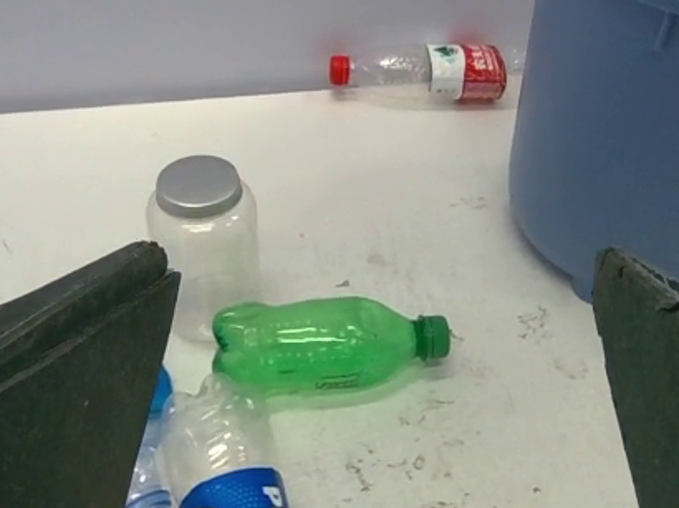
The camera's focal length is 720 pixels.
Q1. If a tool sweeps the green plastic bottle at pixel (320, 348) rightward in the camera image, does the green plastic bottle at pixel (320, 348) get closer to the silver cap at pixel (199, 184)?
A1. no

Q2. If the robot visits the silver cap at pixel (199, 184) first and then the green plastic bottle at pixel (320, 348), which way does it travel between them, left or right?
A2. right

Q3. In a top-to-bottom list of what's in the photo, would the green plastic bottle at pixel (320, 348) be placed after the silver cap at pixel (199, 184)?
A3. yes

